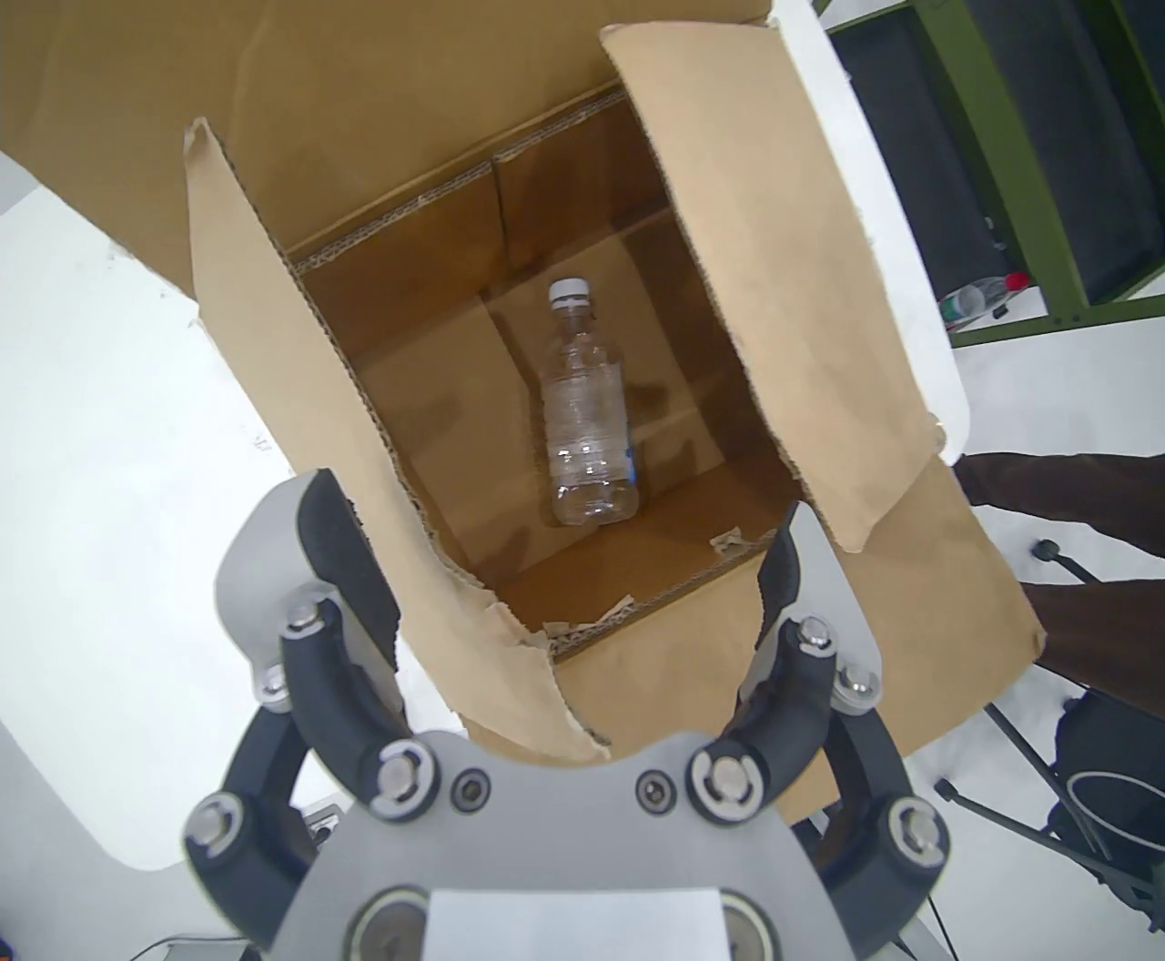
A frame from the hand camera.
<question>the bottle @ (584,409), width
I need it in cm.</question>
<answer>Looks like 6.2 centimetres.</answer>
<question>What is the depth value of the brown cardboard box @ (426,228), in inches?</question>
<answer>Estimated at 9.2 inches.</answer>
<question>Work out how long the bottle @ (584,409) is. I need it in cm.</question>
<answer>Around 18.1 centimetres, longest side.</answer>
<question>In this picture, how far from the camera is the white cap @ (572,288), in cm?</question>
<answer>Maybe 30.8 centimetres.</answer>
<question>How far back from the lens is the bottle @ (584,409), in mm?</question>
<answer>322 millimetres or so.</answer>
